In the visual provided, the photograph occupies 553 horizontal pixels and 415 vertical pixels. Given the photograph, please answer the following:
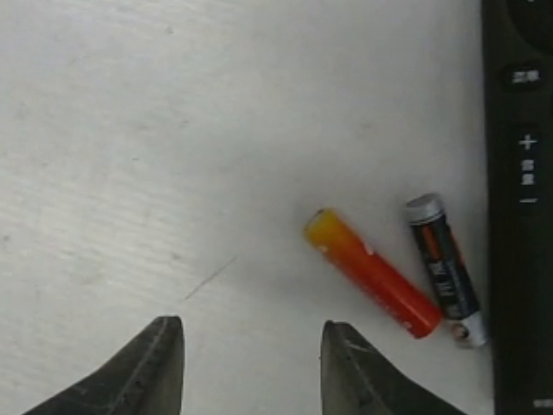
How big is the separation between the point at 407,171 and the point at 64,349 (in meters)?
0.110

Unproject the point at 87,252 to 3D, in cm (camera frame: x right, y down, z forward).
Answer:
(-5.3, 1.3, 19.2)

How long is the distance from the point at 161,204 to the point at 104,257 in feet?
0.075

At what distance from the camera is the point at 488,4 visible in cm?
16.1

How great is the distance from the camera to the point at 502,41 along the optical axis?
6.33 inches

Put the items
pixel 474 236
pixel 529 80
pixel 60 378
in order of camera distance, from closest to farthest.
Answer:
pixel 529 80
pixel 474 236
pixel 60 378

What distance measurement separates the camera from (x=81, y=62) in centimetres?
17.9

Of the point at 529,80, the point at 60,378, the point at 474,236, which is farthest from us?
the point at 60,378

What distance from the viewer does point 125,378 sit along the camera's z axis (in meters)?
0.102

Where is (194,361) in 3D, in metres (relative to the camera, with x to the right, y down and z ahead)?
(-0.024, 0.045, 0.199)

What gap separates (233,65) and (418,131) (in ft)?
0.163

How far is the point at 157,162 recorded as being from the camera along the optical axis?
0.184 m

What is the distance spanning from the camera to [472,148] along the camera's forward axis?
0.179 metres

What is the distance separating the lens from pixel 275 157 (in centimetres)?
18.2

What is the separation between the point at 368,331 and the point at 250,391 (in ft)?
0.128

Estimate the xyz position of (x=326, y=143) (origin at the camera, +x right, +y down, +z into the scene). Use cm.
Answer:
(1.3, -1.6, 18.0)

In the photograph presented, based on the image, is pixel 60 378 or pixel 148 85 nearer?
pixel 148 85

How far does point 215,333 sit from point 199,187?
0.043 m

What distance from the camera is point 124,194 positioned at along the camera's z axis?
187mm

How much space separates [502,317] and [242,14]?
0.102 metres

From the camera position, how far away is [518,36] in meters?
0.159

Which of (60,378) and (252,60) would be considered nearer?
(252,60)
